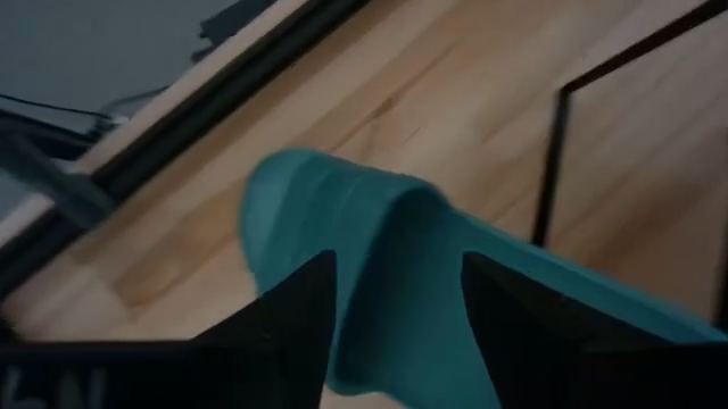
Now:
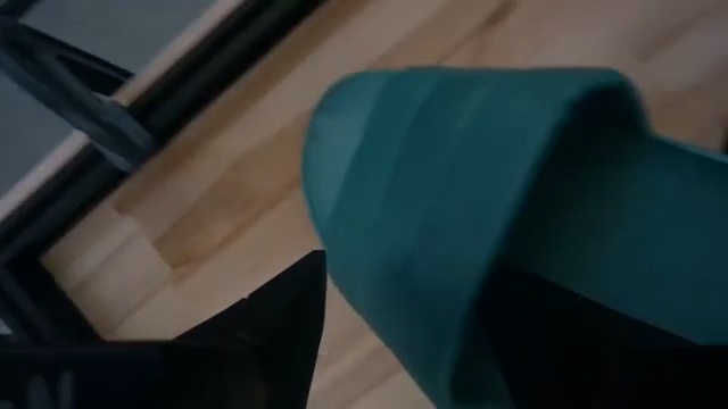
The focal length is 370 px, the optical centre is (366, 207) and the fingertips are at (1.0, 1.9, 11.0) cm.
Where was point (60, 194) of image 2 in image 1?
[23, 249]
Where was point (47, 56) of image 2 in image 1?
[18, 136]
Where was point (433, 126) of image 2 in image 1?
[328, 207]
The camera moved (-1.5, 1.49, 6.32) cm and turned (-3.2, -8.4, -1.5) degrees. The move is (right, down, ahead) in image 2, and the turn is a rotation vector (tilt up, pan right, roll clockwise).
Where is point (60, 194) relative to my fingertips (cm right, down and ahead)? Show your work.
Match in image 1: (23, 249)
Lens distortion: small
Without the rotation = (23, 249) rotated by (3.2, 8.4, 1.5) degrees = (113, 217)
Shift in x = 113 - 60 = 53 px
Pixels from centre = 113 - 366 = -253 px
Depth = (focal length × move right - pixels from centre × move ahead) / shift = (370 × (-1.5) - (-253) × 6.32) / 53 = (-555 - (-1598.96)) / 53 = 1043.96 / 53 = 19.7 cm
Right of the camera ≈ -16.5 cm
Down from the camera ≈ -0.7 cm
From the fingertips = (right, down, depth) - fingertips = (-16.5, -0.7, 19.7) - (1.0, 1.9, 11.0) = (-17.5, -2.6, 8.7) cm
Is that point where the fingertips would close? no
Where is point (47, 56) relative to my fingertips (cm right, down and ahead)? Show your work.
Match in image 1: (18, 136)
Lens distortion: small
Without the rotation = (18, 136) rotated by (3.2, 8.4, 1.5) degrees = (107, 116)
Shift in x = 107 - 47 = 60 px
Pixels from centre = 107 - 366 = -259 px
Depth = (focal length × move right - pixels from centre × move ahead) / shift = (370 × (-1.5) - (-259) × 6.32) / 60 = (-555 - (-1636.88)) / 60 = 1081.88 / 60 = 18.0 cm
Right of the camera ≈ -15.8 cm
Down from the camera ≈ -7.5 cm
From the fingertips = (right, down, depth) - fingertips = (-15.8, -7.5, 18.0) - (1.0, 1.9, 11.0) = (-16.8, -9.4, 7.0) cm
Is that point where the fingertips would close? no
